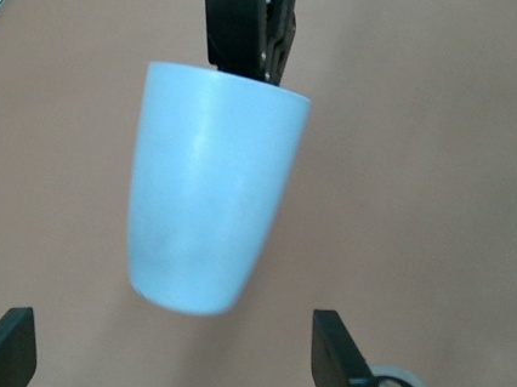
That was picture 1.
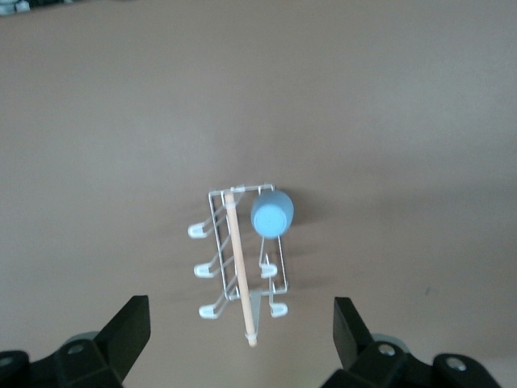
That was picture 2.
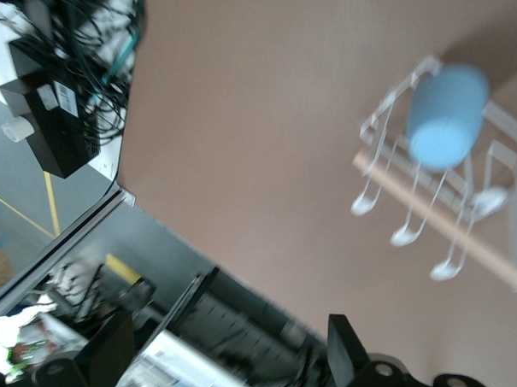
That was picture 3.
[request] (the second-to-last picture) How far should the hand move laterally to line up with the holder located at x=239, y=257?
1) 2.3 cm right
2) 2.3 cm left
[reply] 2
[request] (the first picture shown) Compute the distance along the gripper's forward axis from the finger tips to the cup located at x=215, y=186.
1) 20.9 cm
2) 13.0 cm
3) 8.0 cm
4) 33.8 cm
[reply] 3
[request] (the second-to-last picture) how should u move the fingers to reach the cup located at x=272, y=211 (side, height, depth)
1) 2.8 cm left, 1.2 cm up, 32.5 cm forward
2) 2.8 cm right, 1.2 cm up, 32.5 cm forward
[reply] 2
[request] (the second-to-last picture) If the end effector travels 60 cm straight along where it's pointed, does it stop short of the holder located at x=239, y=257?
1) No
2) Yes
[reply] 1
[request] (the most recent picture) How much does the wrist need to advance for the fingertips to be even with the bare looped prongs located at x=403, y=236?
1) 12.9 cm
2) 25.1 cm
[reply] 2
